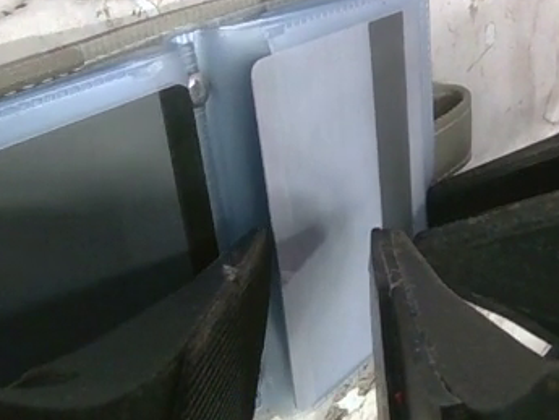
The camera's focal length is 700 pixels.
**The point at column 250, row 193 vs the point at column 10, row 370, which is nearer the lens?**
the point at column 10, row 370

**Please determine whether the point at column 413, row 164 is closer to the camera than the point at column 91, row 41. Yes or no?**
no

**Camera distance of the point at column 251, row 338?**
about 5.2 inches

**How far away from the viewer does the point at column 358, row 77 sit?**
about 6.0 inches

